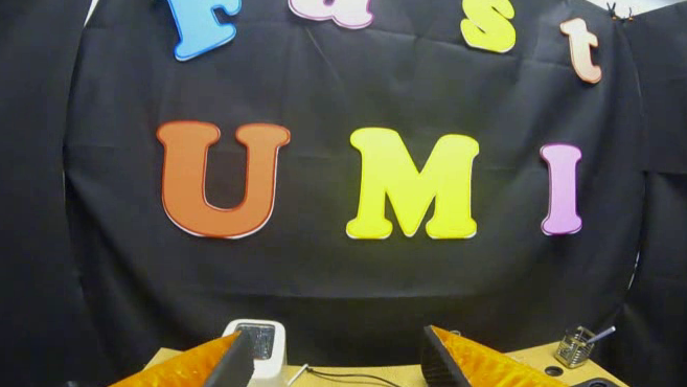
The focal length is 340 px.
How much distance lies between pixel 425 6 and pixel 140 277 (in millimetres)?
1162

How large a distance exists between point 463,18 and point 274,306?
108.4cm

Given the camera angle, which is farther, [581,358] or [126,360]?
[126,360]

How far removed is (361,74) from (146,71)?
57.3 cm

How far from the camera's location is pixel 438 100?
85.0cm

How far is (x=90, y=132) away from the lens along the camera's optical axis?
2.191ft

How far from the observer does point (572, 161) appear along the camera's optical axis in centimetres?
86.2

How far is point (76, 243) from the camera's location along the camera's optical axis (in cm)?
63.5

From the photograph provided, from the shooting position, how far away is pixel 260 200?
2.543 ft

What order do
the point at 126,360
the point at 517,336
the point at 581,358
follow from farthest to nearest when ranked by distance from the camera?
1. the point at 517,336
2. the point at 126,360
3. the point at 581,358

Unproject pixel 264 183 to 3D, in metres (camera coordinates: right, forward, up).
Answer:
(-0.188, 0.777, 0.027)

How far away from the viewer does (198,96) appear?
0.752 m

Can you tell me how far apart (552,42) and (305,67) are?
34.07 inches

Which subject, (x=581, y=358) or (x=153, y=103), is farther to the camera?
(x=153, y=103)

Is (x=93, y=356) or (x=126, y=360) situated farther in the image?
(x=126, y=360)

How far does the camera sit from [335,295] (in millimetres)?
804

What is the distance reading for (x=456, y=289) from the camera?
84.8 cm

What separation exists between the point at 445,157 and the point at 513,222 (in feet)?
0.956

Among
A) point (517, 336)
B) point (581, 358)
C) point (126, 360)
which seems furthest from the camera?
point (517, 336)

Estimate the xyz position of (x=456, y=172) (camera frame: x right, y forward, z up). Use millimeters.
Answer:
(300, 851, 65)

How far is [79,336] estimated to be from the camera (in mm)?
562

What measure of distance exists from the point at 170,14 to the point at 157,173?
525mm

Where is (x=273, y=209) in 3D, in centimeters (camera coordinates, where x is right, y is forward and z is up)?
(-16.6, 78.0, -4.4)
